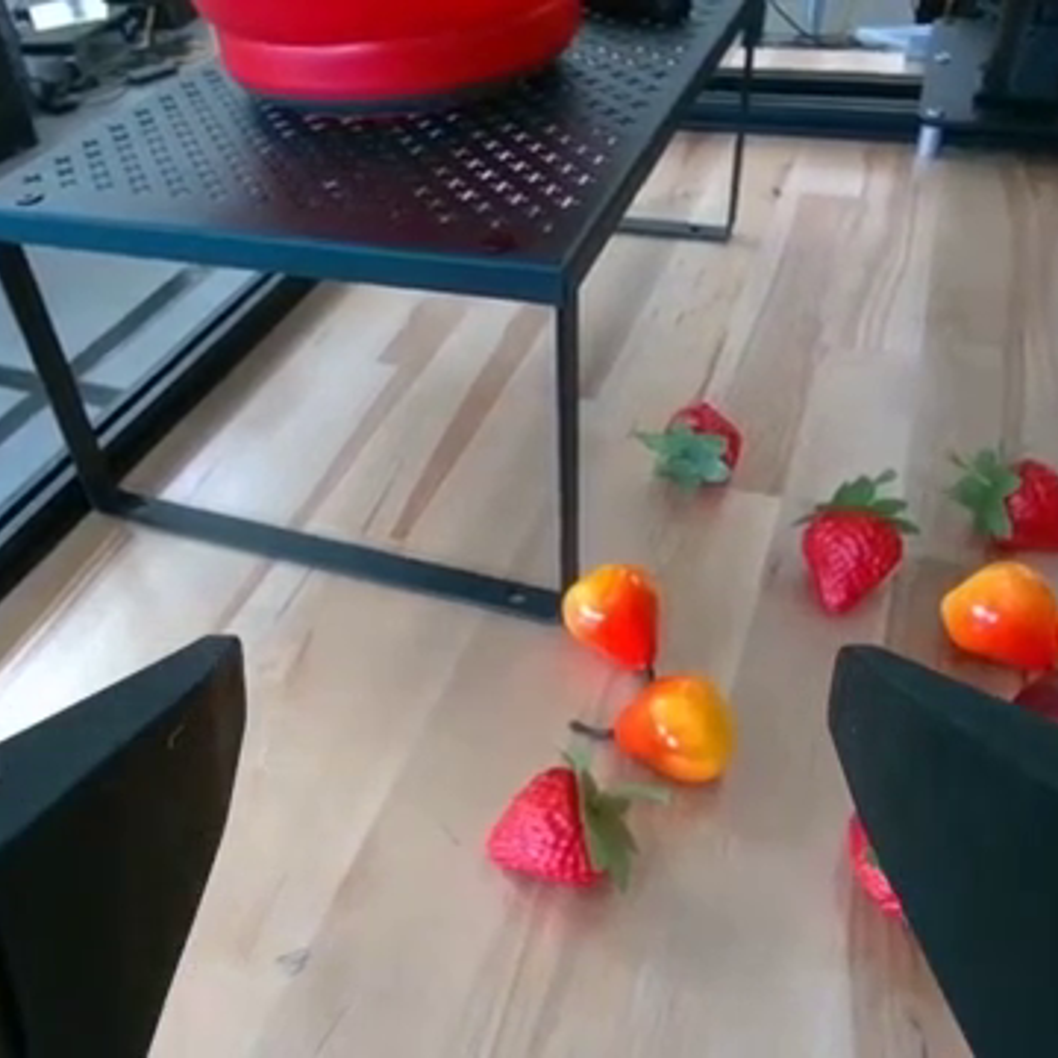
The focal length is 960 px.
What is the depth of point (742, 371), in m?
0.45
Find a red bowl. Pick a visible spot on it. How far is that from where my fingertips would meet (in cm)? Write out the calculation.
Where the fingertips would meet: pixel (550, 703), depth ≈ 11.0 cm
Red bowl: pixel (321, 54), depth ≈ 32.2 cm
Ahead = object depth - fingertip depth = 32.2 - 11.0 = 21.2 cm
Right of the fingertips ≈ -5.8 cm
Down from the fingertips ≈ -18.3 cm
Straight-line distance = √(ahead² + right² + down²) = √(21.2² + (-5.8)² + (-18.3)²) = 28.6 cm
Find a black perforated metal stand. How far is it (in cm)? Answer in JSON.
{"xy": [465, 201], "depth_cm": 28.8}
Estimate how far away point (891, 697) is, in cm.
9.4
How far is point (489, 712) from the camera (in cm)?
31.3
